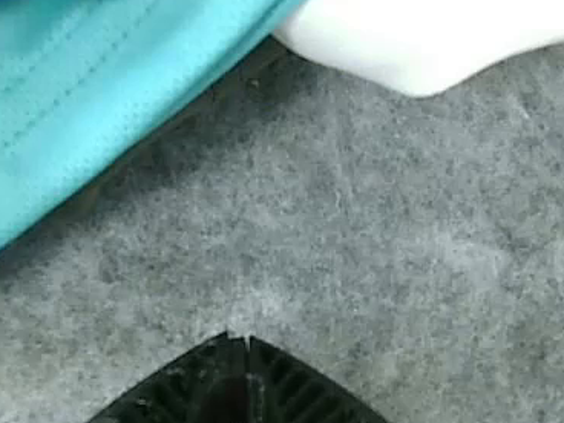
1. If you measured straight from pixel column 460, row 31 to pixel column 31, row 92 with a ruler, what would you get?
approximately 7.1 cm
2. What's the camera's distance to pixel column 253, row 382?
approximately 12.0 cm
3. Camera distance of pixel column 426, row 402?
approximately 13.6 cm
